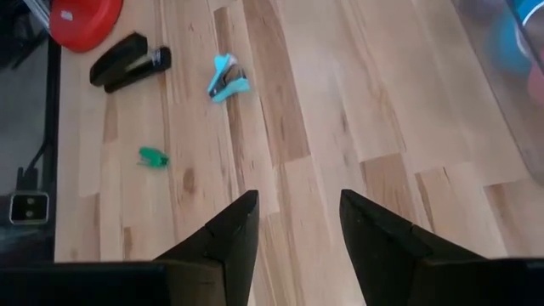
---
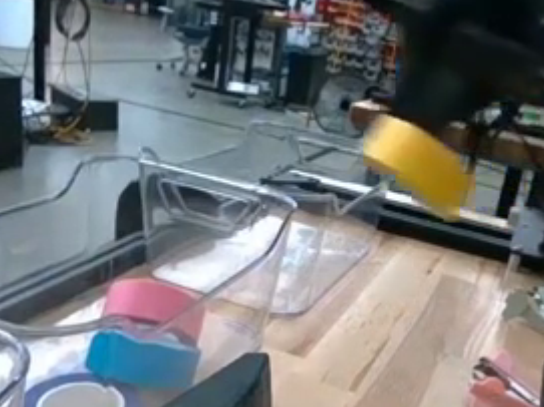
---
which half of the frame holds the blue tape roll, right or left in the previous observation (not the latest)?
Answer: right
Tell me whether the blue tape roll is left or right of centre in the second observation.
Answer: left
